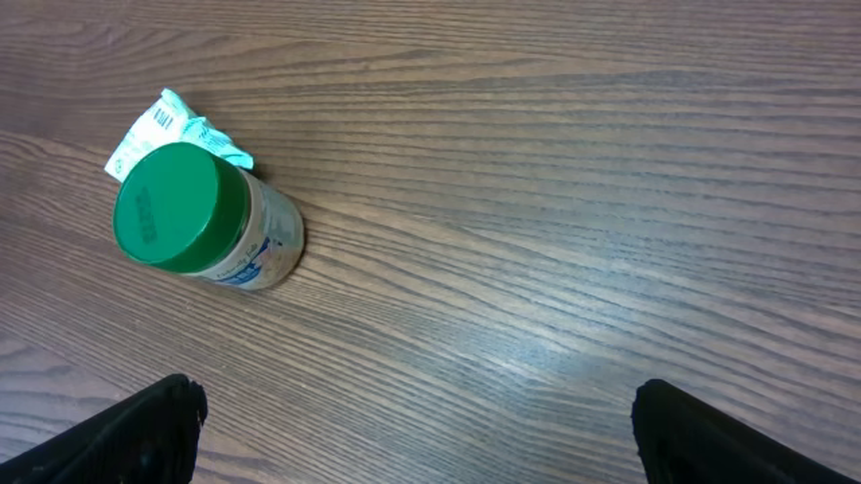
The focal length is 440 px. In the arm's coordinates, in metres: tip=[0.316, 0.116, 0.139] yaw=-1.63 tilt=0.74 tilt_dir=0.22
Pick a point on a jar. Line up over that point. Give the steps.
Jar: pixel (207, 226)
Spot straight below the gripper: (496, 380)
Gap right in the image ≈ -0.127 m
Gap up in the image ≈ 0.072 m
Image right, in the arm's axes = (cos(yaw), sin(yaw)) = (cos(-1.63), sin(-1.63)) = (-0.059, -0.998)
Image up, in the arm's axes = (-sin(yaw), cos(yaw)) = (0.998, -0.059)
Move = gap right × image right + gap up × image up = -0.127 × (-0.059, -0.998) + 0.072 × (0.998, -0.059) = (0.079, 0.122) m
Goal = tip + move = (0.316, 0.116) + (0.079, 0.122) = (0.395, 0.238) m
Length of the move = √(0.079² + 0.122²) = 0.145 m
Lined up to begin with (within 0.02 m)? 0.145 ≥ 0.02, so no
